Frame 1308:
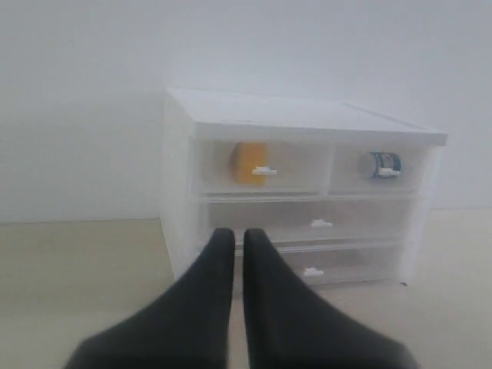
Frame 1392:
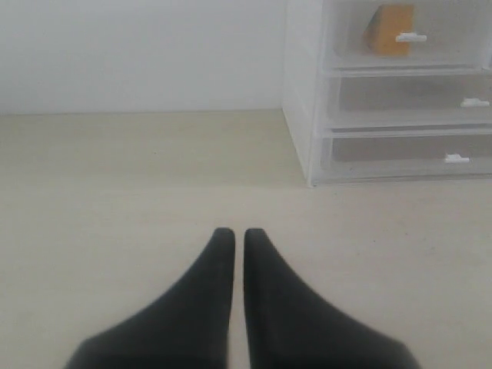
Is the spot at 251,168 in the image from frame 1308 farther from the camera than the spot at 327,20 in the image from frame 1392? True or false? true
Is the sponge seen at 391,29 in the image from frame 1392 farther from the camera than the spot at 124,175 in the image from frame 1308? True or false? false
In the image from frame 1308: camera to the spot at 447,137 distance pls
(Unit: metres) roughly 0.512 m
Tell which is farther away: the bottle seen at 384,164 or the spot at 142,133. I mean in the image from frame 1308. the spot at 142,133
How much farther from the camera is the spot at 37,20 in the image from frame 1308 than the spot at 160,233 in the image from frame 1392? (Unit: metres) 0.124 m
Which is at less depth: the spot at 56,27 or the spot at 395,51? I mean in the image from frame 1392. the spot at 395,51
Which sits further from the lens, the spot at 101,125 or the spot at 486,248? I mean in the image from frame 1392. the spot at 101,125
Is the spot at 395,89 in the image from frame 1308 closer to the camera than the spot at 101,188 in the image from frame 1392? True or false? false
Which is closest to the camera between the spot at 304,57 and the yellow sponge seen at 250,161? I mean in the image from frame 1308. the yellow sponge seen at 250,161
